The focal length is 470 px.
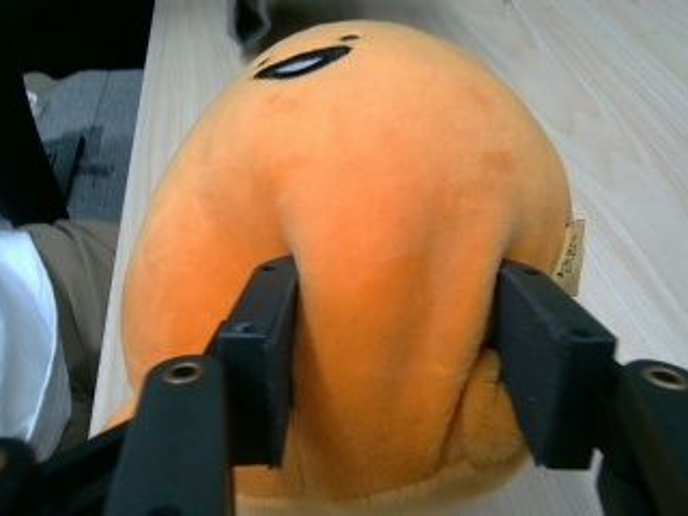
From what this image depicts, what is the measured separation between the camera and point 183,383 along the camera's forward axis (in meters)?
0.06

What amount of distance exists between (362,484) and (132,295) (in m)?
0.06

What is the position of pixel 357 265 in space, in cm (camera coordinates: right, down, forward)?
(0.2, 0.1, 8.1)

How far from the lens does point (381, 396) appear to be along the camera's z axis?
83mm

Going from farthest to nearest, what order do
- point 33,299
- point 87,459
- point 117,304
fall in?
point 33,299, point 117,304, point 87,459

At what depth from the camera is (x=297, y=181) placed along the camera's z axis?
88 millimetres

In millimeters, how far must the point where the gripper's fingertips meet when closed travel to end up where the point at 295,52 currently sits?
62

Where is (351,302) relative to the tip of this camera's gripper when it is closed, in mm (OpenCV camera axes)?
(-9, 1, -32)

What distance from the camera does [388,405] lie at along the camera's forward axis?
8.3cm

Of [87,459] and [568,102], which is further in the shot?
[568,102]

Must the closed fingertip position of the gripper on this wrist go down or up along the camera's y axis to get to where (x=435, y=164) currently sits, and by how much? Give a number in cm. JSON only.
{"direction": "up", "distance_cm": 2.4}

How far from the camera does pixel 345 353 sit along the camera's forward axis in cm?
8.2

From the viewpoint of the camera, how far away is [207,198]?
9.9 centimetres

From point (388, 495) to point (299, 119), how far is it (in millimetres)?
74

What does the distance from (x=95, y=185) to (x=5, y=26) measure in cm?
102.0

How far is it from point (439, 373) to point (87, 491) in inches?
2.23

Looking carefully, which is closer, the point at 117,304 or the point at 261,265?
the point at 261,265

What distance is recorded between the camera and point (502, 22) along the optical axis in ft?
1.05

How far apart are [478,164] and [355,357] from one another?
4.3 centimetres

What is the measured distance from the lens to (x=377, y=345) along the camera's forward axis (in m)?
0.08

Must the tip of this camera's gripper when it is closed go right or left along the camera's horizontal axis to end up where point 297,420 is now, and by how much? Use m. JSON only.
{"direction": "left", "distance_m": 0.018}

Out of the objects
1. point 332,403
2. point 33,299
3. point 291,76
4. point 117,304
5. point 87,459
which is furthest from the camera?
point 33,299

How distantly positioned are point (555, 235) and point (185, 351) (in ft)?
0.27

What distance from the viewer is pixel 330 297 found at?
8.2 cm

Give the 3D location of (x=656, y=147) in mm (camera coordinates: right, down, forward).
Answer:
(159, -56, 235)

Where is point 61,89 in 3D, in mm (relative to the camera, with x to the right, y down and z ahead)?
(-961, -575, 1587)

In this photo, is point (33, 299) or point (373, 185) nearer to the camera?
point (373, 185)
